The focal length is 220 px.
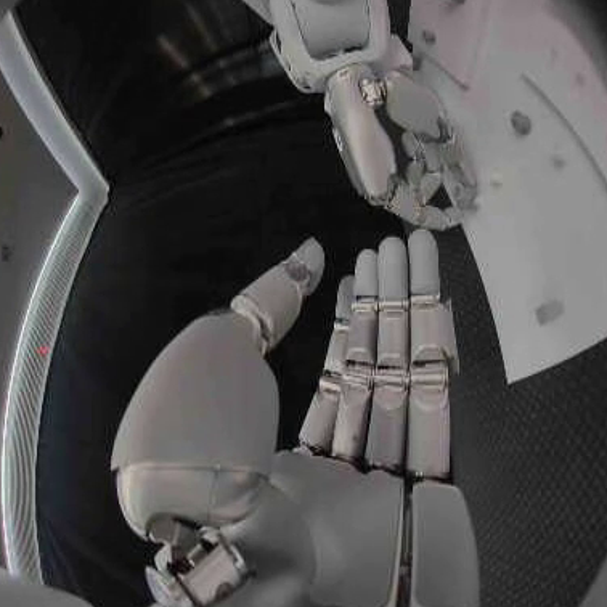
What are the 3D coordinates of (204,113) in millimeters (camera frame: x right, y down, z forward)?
(-617, -1014, 1150)

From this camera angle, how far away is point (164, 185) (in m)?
1.218

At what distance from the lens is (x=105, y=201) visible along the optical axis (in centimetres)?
129.6

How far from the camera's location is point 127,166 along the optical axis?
1309mm

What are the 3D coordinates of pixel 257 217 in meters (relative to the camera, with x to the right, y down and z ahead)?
(-0.194, -0.301, 0.914)

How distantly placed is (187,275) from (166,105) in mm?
1024

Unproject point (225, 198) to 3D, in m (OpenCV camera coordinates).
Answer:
(-0.382, -0.430, 1.015)

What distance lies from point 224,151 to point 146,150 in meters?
0.689

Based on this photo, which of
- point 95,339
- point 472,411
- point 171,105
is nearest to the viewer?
point 472,411

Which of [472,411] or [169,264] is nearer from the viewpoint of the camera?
[472,411]

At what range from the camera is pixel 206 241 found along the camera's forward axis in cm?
90.8

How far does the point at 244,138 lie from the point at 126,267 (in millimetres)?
960

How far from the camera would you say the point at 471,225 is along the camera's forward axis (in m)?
0.216

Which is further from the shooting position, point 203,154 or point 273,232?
point 203,154

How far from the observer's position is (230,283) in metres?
0.792

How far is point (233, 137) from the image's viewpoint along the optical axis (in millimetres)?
1300

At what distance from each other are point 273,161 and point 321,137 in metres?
0.304

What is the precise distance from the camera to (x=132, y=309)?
0.817 m

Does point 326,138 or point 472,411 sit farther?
point 326,138

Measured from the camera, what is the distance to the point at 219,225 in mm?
937

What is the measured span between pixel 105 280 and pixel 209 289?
796 millimetres

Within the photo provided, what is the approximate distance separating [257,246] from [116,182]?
171.9 centimetres

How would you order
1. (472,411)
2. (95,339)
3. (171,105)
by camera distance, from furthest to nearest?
1. (171,105)
2. (95,339)
3. (472,411)
